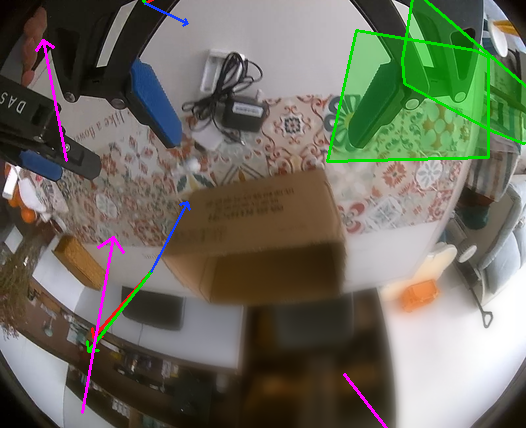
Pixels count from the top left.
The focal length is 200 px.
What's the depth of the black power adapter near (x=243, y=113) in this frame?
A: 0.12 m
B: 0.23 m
B

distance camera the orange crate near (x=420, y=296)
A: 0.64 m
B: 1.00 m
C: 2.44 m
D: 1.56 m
B

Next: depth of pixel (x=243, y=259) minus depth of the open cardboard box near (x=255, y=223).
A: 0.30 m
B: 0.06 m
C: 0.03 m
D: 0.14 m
D

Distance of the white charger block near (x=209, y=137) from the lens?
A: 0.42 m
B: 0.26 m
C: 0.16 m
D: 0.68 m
B

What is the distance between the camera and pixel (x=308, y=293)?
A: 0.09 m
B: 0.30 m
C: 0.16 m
B

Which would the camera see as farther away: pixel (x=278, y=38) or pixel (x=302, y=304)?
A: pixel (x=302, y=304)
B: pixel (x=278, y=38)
A

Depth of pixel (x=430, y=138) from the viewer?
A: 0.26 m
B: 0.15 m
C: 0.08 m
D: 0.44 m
A

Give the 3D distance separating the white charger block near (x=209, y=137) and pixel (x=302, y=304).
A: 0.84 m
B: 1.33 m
A

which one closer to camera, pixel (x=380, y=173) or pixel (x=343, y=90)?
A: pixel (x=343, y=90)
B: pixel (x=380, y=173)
A

